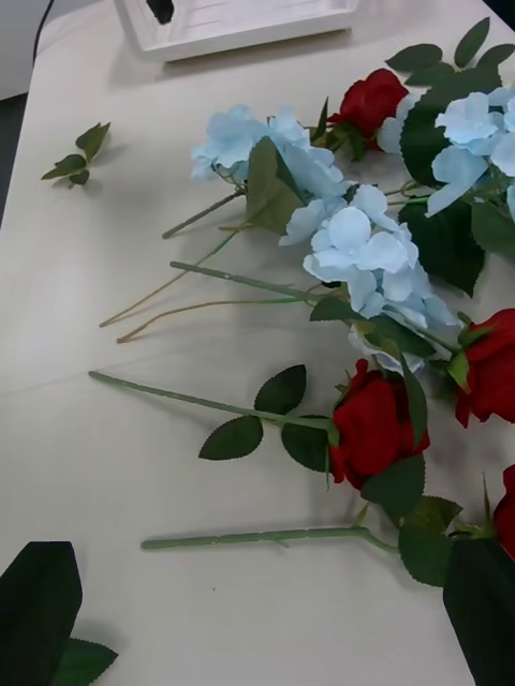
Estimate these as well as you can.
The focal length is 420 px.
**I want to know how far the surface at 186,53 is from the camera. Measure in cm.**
Roughly 64.3 cm.

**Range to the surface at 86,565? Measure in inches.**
About 13.1 in.

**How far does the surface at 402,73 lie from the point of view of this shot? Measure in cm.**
It's 55.0 cm away.

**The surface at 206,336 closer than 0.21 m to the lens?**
No.

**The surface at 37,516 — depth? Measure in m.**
Looks like 0.361 m.

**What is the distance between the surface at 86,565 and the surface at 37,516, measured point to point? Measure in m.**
Around 0.067 m.

